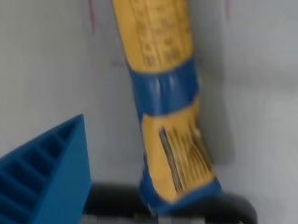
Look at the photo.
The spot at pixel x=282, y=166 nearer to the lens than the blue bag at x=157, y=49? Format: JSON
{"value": false}
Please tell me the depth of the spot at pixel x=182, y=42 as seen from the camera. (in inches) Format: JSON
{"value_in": 10.1}
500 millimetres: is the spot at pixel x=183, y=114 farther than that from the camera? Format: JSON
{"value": false}
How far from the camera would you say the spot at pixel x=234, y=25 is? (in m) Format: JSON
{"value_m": 0.283}
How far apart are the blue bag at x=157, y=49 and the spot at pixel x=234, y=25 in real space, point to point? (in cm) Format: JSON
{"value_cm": 5.1}
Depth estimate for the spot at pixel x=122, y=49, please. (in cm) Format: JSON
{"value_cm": 29.3}
